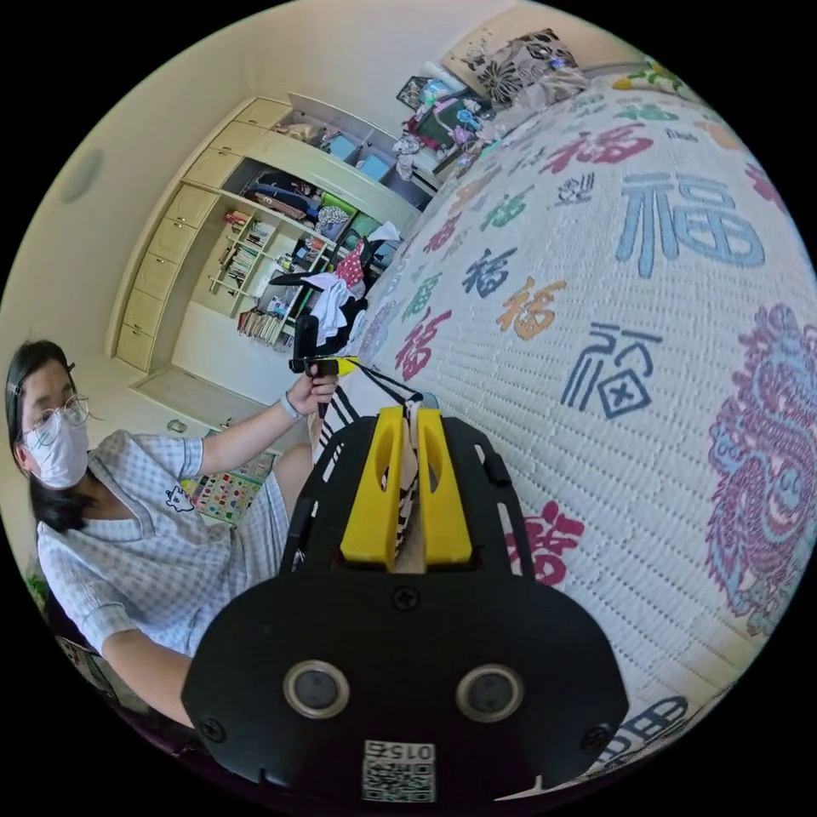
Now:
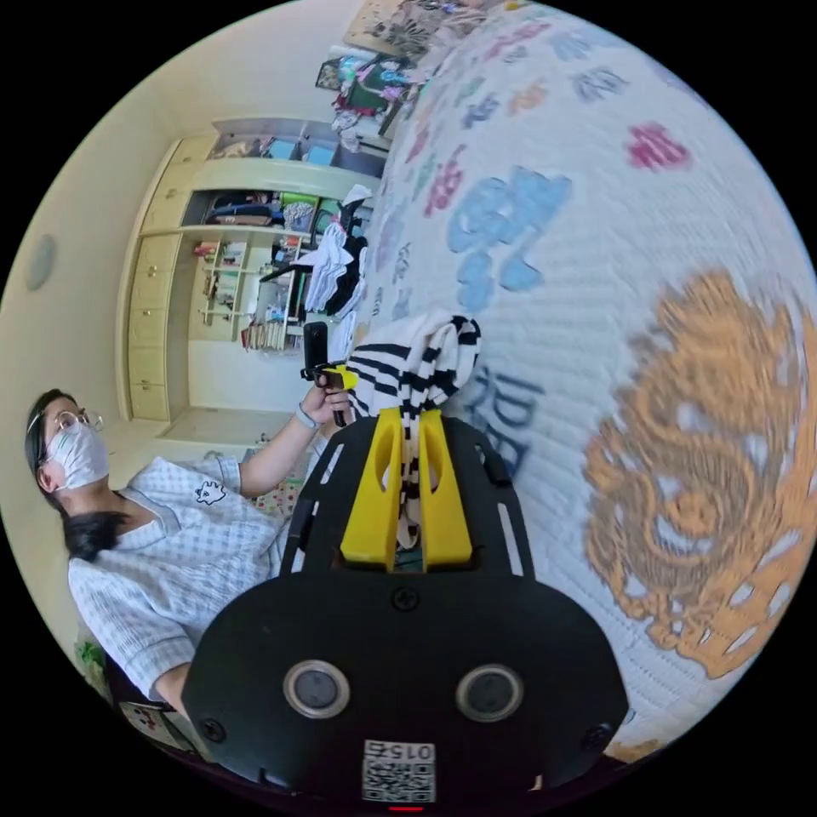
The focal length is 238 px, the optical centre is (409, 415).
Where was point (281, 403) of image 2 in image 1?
[256, 392]
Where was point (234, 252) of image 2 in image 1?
[261, 232]
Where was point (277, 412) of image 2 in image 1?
[250, 399]
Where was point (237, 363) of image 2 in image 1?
[227, 340]
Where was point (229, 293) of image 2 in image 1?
[243, 270]
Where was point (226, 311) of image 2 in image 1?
[234, 287]
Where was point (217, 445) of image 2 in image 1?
[185, 416]
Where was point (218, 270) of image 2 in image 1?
[240, 243]
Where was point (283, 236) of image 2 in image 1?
[310, 236]
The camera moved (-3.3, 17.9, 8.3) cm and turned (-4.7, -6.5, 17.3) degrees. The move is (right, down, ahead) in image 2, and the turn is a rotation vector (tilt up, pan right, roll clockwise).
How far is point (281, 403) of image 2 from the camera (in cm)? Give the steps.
In image 1: (256, 392)
Lens distortion: too large to triangulate
Depth by eye ≈ 276.7 cm
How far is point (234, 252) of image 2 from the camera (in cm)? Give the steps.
In image 1: (261, 232)
Lens distortion: too large to triangulate
Depth by eye ≈ 184.0 cm
